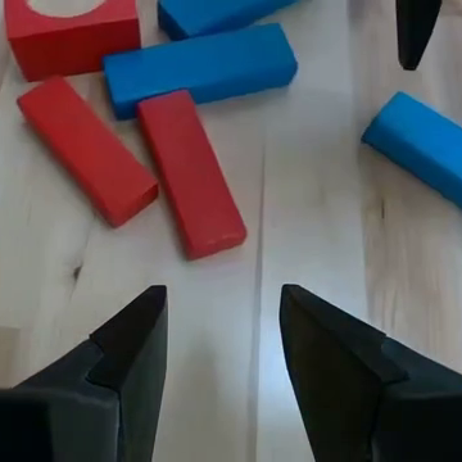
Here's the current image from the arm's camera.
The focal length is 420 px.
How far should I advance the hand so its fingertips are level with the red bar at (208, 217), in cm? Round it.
6
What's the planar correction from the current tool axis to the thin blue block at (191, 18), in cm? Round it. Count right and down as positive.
-1, -8
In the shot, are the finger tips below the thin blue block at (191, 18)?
Yes.
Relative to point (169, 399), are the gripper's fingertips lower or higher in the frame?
Higher.
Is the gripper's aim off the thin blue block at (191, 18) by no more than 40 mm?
No.
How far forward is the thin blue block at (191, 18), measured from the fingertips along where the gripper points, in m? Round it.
0.14
